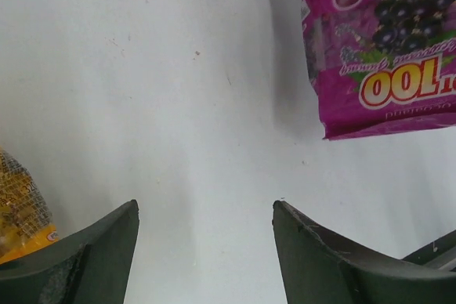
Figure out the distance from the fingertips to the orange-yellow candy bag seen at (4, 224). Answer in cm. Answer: 9.7cm.
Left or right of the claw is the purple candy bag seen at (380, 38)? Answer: Right.
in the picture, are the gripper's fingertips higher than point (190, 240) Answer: Yes.
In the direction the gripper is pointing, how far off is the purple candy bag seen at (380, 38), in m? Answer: 0.137m.
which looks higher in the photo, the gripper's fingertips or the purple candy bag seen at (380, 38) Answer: The purple candy bag seen at (380, 38).
